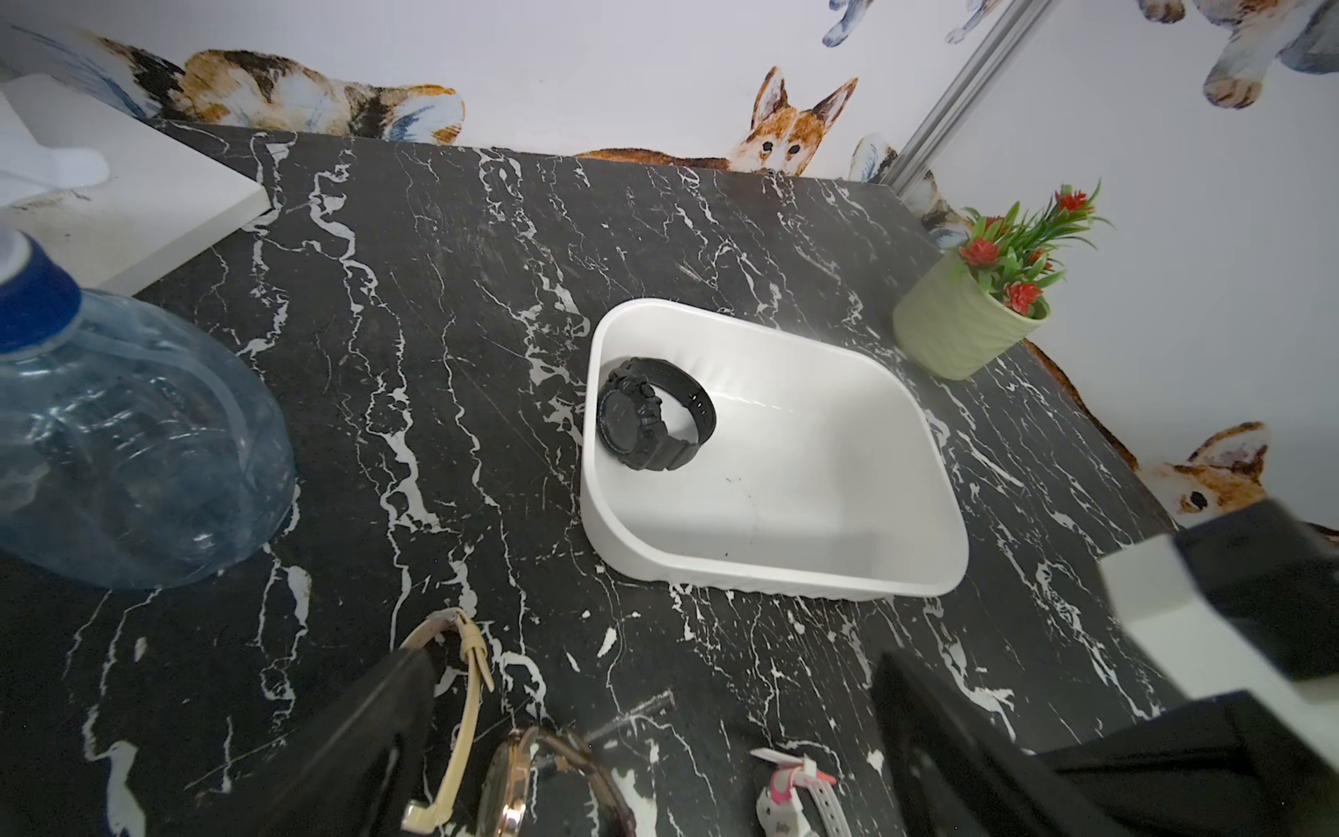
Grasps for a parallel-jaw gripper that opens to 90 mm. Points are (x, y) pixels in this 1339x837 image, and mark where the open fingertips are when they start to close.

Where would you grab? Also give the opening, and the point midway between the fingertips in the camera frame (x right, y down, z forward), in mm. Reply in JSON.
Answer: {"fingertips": [[794, 564], [799, 628]], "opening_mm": 34, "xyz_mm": [81, 100, 268]}

